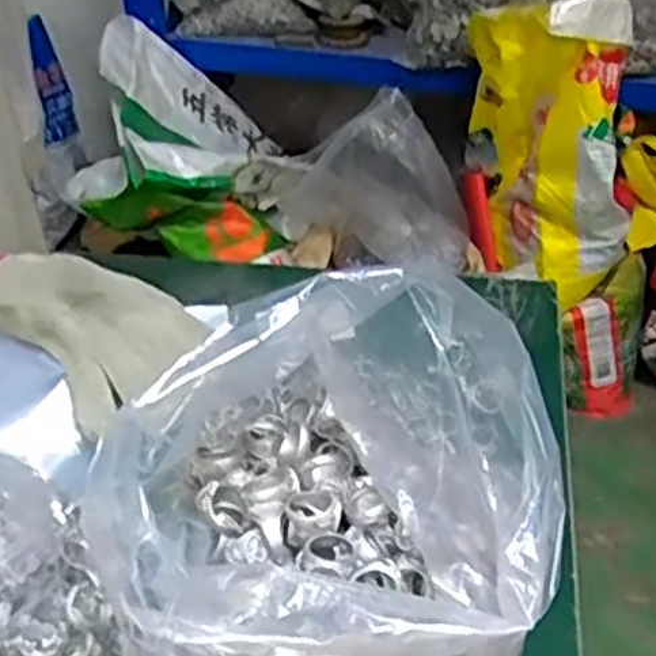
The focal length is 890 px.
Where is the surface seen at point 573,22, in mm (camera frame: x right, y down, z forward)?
(400, -496, 1428)

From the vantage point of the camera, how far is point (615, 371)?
1.736 m

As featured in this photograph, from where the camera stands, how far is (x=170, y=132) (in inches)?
66.58

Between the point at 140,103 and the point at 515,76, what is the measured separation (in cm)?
69.4

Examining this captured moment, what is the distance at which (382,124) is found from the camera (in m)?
1.538

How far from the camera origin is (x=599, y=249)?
162.1 cm

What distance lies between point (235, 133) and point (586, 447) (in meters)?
0.946

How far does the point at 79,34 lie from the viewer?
217.4 cm

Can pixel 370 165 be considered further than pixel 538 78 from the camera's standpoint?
Yes

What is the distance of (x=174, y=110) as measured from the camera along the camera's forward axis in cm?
176.3

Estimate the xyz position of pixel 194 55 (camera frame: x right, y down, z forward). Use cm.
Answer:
(-26.3, -55.2, 188.3)

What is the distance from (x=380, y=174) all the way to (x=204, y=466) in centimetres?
123.7

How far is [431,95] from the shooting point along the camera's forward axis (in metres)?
1.771

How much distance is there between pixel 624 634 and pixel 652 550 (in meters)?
0.179

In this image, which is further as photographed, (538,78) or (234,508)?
(538,78)

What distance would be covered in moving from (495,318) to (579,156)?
3.896ft

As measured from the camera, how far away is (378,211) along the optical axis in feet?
5.675

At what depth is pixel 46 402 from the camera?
2.152 ft

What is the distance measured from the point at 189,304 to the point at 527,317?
293 mm

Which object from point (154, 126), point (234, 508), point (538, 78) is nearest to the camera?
point (234, 508)

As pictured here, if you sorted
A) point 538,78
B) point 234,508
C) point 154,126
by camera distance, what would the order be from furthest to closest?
1. point 154,126
2. point 538,78
3. point 234,508

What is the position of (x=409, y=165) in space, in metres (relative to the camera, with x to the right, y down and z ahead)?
(0.149, -0.291, 1.605)
